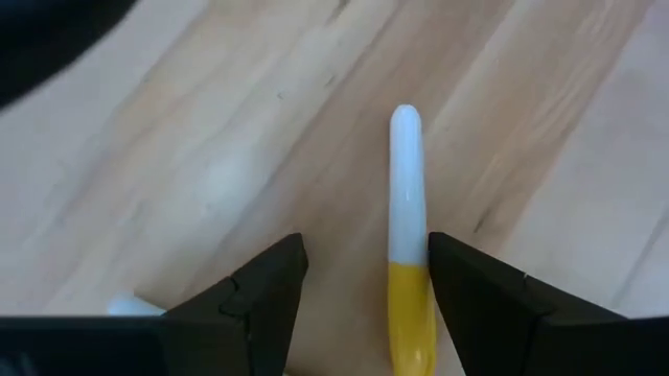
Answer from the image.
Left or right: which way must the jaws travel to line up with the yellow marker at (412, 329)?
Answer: right
